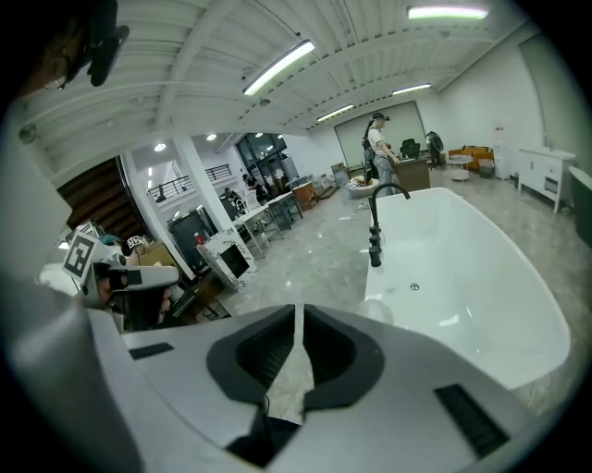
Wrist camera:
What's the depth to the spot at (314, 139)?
around 5.276 meters
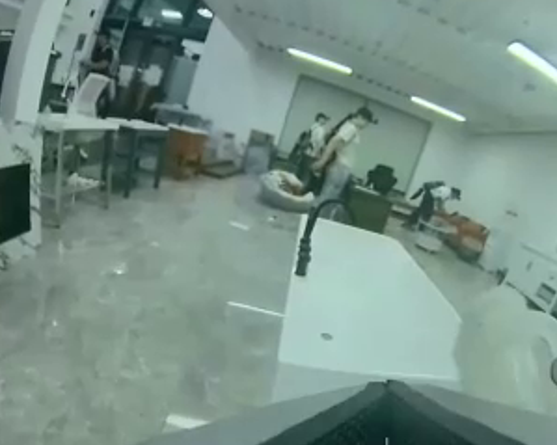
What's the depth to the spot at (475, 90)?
around 3.563 meters
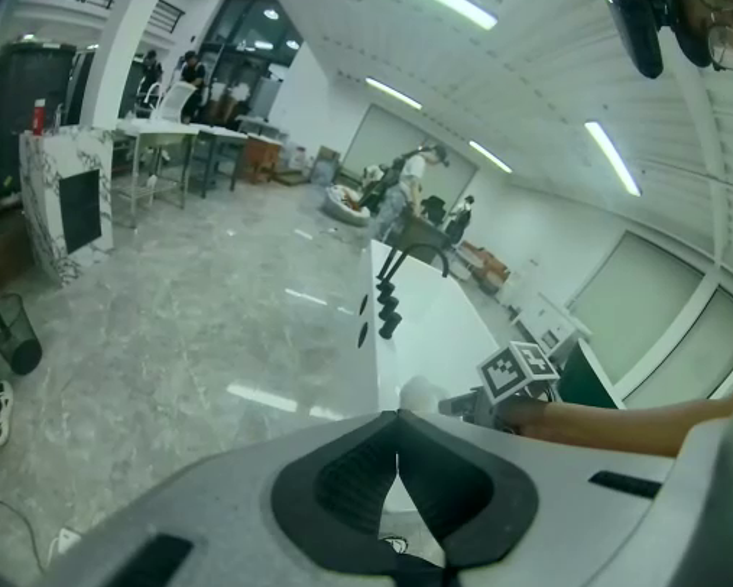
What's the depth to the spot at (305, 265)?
around 1.960 meters
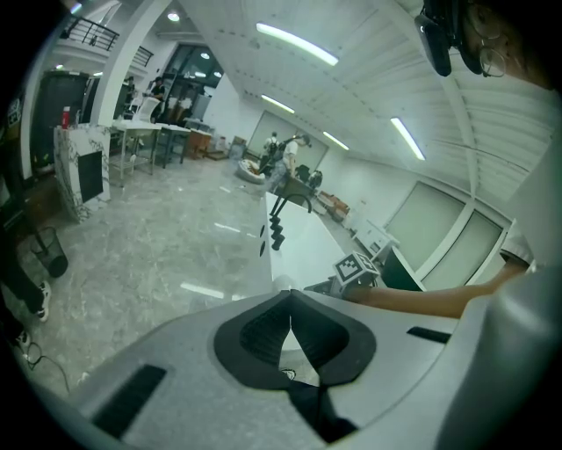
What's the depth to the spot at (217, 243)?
around 1.254 meters
